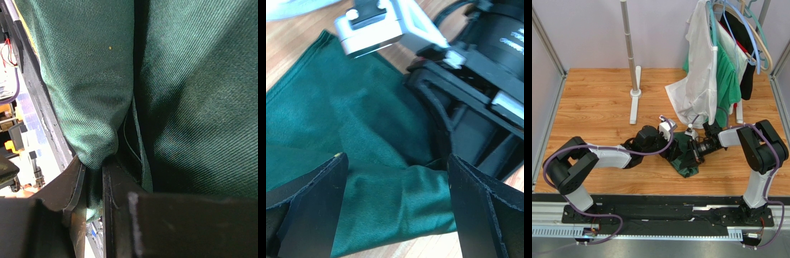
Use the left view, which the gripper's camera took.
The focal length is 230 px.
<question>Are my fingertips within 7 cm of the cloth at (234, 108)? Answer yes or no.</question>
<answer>No</answer>
